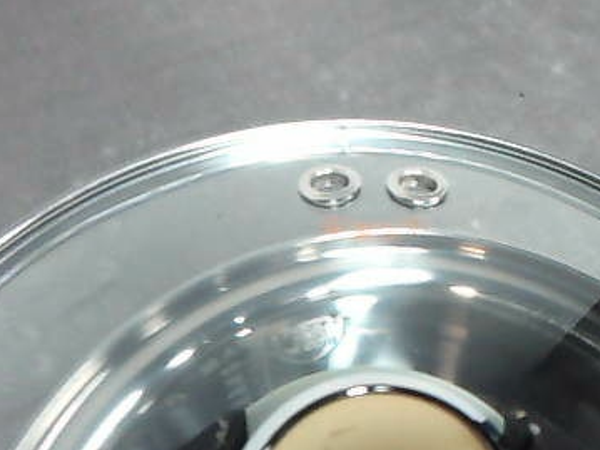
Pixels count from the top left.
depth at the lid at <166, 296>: 0.168 metres.
